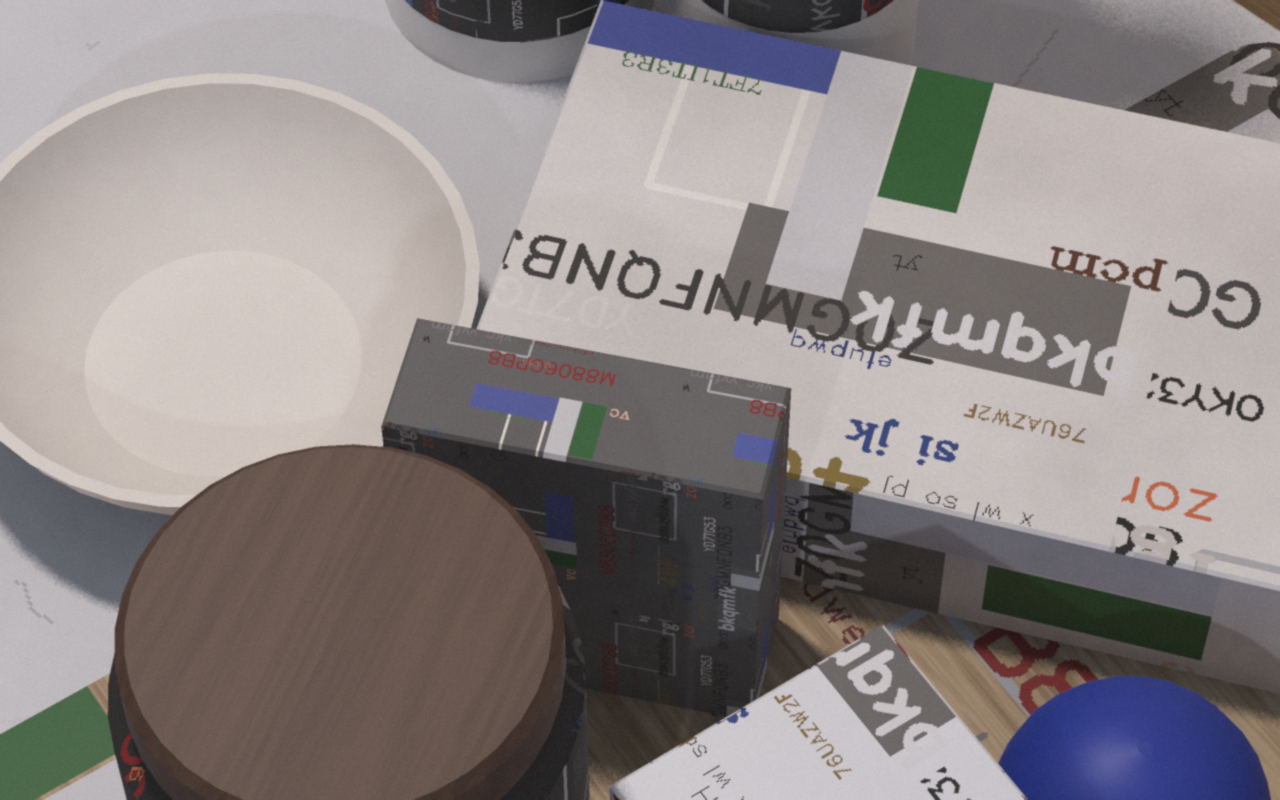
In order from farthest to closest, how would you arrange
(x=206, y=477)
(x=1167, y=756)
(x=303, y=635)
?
1. (x=206, y=477)
2. (x=1167, y=756)
3. (x=303, y=635)

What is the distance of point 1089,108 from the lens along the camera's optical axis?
80.4cm

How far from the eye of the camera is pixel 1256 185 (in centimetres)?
79.1

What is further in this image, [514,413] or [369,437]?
[369,437]

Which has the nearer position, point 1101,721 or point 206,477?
point 1101,721

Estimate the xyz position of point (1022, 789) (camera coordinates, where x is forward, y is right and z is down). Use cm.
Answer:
(70.0, 7.5, 7.7)

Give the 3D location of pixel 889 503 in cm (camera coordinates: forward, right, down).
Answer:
(74.5, 5.2, 2.2)

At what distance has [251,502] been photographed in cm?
62.7

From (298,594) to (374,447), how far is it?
0.110 feet

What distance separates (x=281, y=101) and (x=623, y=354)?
0.112m

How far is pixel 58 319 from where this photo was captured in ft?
2.662

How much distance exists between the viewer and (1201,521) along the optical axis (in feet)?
2.429

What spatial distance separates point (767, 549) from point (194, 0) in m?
0.246

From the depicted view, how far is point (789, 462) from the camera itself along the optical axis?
74.9 centimetres

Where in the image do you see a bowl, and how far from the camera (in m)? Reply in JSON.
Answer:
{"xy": [215, 281], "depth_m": 0.823}

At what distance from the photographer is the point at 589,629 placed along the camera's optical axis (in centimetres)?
74.4

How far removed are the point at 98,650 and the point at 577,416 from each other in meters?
0.138

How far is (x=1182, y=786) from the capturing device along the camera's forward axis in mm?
689
